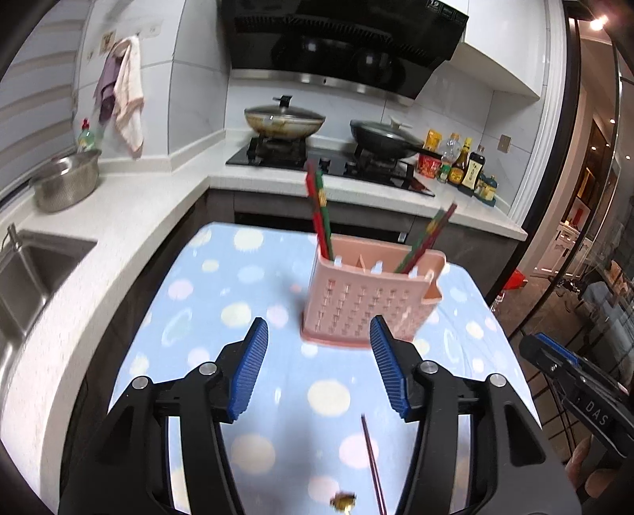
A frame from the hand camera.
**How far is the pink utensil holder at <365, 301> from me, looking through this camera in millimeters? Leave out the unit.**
285

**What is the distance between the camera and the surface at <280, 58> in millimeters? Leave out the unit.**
798

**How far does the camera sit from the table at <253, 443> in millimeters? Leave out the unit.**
206

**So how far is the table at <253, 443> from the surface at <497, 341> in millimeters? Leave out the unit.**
485

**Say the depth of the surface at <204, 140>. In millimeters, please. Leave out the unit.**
826

